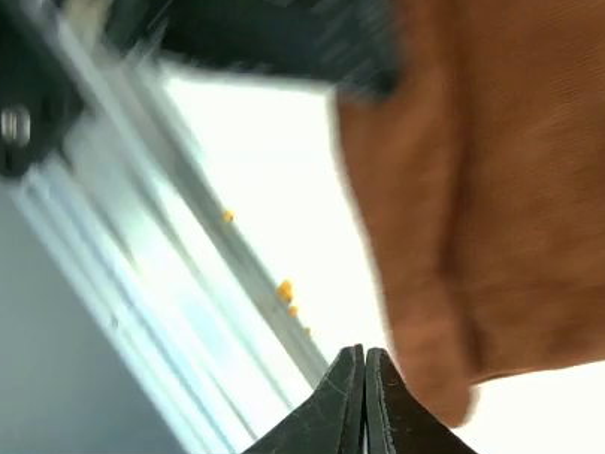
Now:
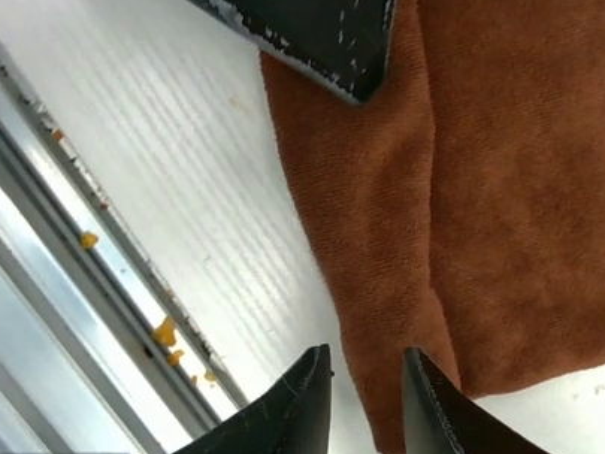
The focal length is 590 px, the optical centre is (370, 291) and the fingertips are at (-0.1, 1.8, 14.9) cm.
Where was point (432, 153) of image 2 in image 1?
[449, 140]
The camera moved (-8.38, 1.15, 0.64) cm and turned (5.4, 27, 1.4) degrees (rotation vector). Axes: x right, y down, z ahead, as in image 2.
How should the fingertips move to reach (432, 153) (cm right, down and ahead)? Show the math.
Same point in image 1: (449, 140)
Lens distortion: small
Corrected for the turn = (449, 140) rotated by (-5.4, -27, -1.4) degrees = (160, 194)
Disparity in x = 160 − 432 = -272 px
Pixels from centre = 160 − 370 = -210 px
Depth = (focal length × move right − pixels from centre × move ahead) / disparity = (590 × (-8.38) − (-210) × 0.64) / (-272) = (-4944.2 − (-134.4)) / (-272) = -4809.8 / (-272) = 17.7 cm
Right of the camera = (x − centre x) × depth / focal length = (432 − 370) × 17.7 / 590 = 1.9 cm
Down from the camera = (y − centre y) × depth / focal length = (153 − 291) × 17.7 / 590 = -4.1 cm
Offset = (right, down, depth) − fingertips = (1.9, -4.1, 17.7) − (-0.1, 1.8, 14.9) = (2.0, -5.9, 2.8) cm
Would the fingertips close on that exact spot? no
